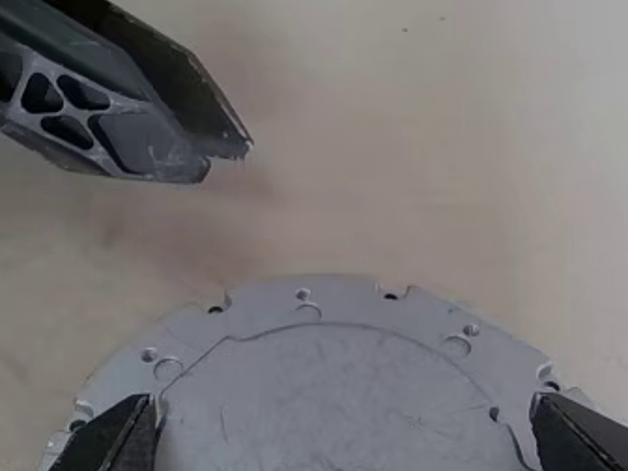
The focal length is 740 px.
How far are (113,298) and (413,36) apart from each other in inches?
6.33

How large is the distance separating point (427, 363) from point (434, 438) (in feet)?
0.044

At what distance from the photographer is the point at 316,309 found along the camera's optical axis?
11.8 centimetres

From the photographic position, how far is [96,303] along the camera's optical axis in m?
0.169

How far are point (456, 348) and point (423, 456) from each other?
0.022 meters

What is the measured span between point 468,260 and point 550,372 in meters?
0.076

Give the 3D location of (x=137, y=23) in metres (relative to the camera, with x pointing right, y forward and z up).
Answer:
(-0.043, 0.182, 0.051)

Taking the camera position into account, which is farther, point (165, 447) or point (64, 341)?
point (64, 341)

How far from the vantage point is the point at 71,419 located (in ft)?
0.344

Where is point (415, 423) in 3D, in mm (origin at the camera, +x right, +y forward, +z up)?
(14, 103, -26)

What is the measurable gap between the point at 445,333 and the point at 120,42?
113 millimetres

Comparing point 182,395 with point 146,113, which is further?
point 146,113

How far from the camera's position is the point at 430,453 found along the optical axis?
0.099m

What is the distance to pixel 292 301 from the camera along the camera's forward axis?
0.392ft

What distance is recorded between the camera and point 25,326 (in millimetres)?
165

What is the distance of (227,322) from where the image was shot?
116 mm

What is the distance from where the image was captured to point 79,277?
17.4 centimetres

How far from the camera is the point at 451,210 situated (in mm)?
205

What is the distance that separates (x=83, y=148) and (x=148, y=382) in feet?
0.236

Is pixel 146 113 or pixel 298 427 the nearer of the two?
pixel 298 427

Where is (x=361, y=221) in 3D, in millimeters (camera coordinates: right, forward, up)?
(12, 197, 3)
